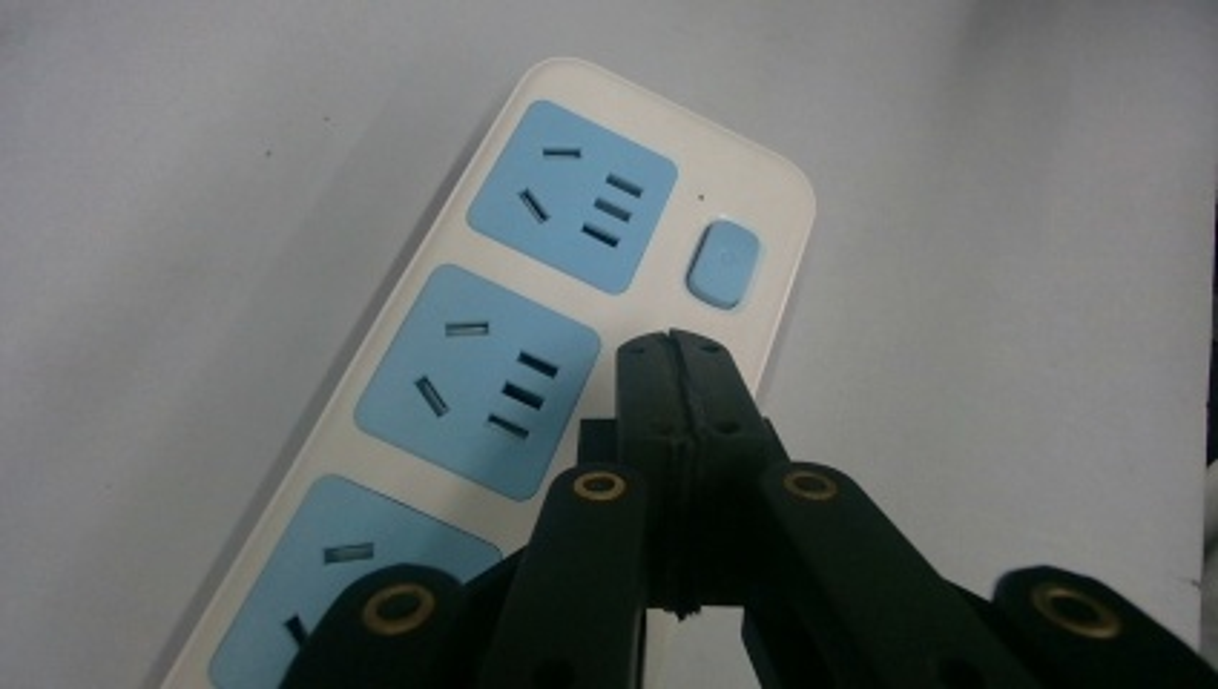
1. After img = np.fliplr(img), which side of the strip is the blue switch button @ (722, 262) on, left or right?
left
2. If this photo were printed on clear film and viewed from the back, would the blue switch button @ (722, 262) be on the left or right of the strip?
left
